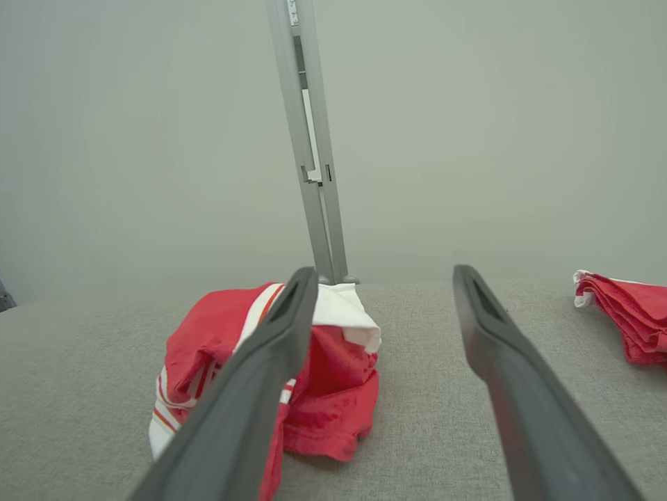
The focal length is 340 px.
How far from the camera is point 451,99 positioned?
2.035 feet

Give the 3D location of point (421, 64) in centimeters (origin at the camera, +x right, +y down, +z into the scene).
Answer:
(16.1, -34.1, 60.9)

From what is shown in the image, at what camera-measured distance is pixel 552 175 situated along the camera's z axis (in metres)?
0.630

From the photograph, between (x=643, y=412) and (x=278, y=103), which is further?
(x=278, y=103)

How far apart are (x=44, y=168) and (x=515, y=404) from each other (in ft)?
3.634

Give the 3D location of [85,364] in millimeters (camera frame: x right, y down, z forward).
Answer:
(-270, 124, 400)

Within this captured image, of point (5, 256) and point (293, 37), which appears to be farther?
point (5, 256)

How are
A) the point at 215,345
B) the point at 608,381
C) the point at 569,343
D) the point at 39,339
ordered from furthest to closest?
the point at 39,339 → the point at 569,343 → the point at 608,381 → the point at 215,345

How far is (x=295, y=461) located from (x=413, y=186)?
1.856 ft

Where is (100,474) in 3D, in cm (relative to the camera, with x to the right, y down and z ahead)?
(-17.3, 16.6, 26.7)

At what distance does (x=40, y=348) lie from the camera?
45.1 cm

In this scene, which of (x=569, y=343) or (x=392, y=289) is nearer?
(x=569, y=343)

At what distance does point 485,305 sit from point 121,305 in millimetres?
585

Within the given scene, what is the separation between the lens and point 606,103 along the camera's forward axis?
1.848ft

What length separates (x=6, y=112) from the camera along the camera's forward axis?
83.4 centimetres

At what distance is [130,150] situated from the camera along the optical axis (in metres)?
0.805

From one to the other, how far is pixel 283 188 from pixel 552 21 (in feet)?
1.937

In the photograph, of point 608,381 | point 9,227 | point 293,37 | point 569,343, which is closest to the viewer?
point 608,381

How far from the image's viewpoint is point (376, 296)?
45.3 centimetres

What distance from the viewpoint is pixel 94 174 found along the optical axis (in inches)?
33.47

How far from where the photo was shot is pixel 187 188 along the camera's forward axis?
2.668ft

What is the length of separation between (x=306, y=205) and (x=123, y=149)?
42.8cm

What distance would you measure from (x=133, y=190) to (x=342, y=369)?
787 mm
